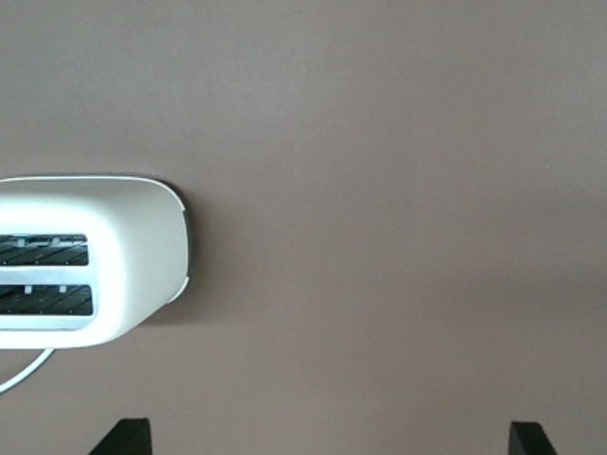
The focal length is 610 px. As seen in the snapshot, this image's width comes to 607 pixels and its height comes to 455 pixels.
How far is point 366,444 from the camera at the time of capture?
66.6 cm

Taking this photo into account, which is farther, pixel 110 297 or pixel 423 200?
pixel 423 200

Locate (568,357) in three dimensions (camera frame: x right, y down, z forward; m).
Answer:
(0.283, 0.139, 0.619)

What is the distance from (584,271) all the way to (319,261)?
0.906 ft

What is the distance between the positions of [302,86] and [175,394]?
0.36m

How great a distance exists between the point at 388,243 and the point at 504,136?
16.0 cm

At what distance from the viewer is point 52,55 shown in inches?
25.31

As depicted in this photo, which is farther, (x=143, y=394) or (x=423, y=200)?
(x=143, y=394)

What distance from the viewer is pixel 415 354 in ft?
2.10

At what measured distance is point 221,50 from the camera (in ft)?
2.03

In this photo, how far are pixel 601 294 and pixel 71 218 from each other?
20.13 inches

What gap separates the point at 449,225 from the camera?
61.5cm

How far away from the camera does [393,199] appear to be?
61.8cm

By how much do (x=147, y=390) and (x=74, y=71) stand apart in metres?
0.35

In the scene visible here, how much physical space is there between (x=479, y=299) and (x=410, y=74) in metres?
0.24

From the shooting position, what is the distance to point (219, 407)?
0.68m

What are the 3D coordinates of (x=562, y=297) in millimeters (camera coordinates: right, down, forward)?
(271, 74, 611)

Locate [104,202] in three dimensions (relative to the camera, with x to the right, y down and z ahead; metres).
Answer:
(-0.164, -0.021, 0.522)

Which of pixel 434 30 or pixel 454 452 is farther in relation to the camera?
pixel 454 452

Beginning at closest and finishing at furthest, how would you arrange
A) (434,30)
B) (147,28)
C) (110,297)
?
(110,297) < (434,30) < (147,28)

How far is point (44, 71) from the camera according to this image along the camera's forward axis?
0.65 m

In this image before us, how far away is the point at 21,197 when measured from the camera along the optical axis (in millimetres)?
528

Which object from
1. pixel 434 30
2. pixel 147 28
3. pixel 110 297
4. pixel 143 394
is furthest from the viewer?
pixel 143 394
